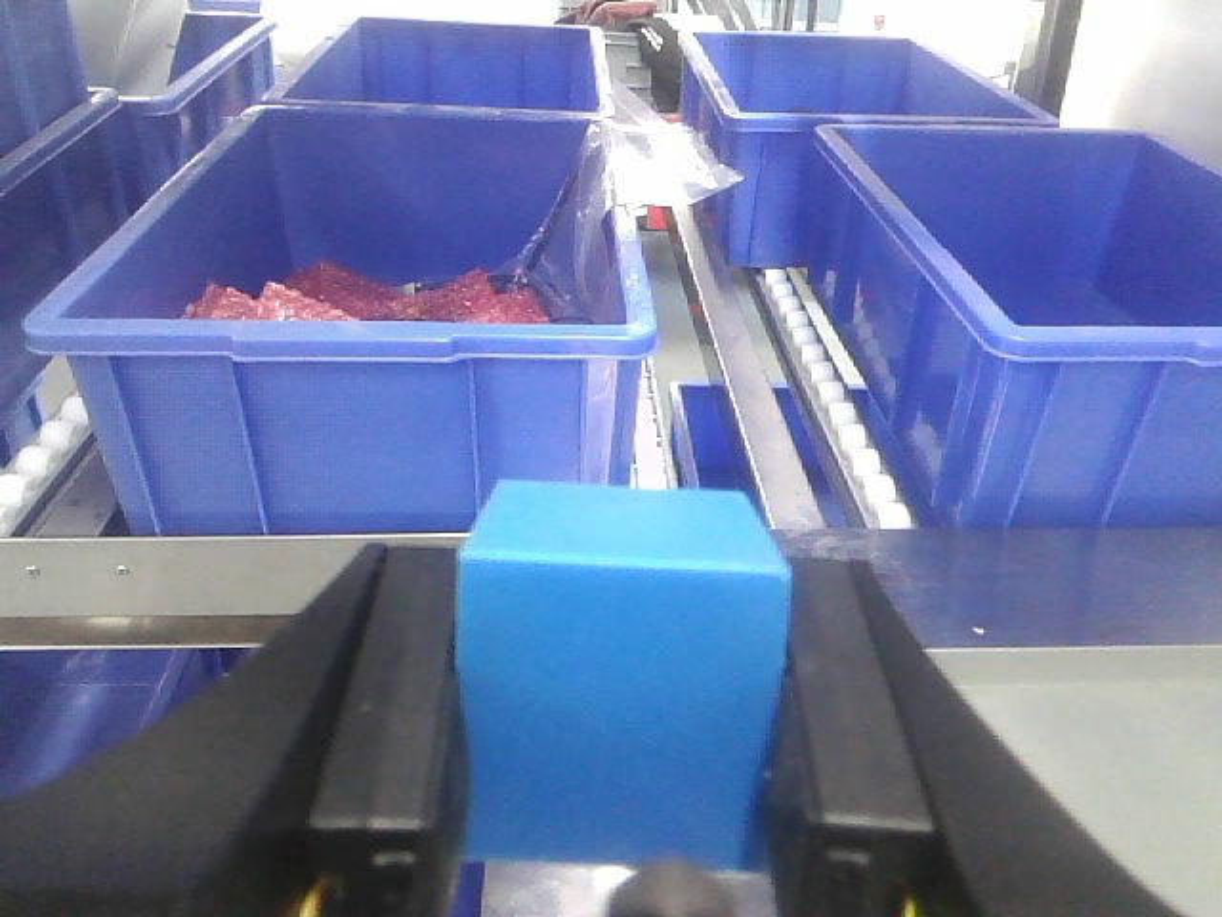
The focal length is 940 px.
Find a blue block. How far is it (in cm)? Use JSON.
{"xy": [625, 612], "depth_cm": 9.5}
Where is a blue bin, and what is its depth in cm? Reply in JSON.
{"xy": [757, 86], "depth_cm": 133.5}
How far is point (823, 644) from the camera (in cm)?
9.7
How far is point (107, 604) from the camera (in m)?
0.606
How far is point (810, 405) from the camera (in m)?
0.806
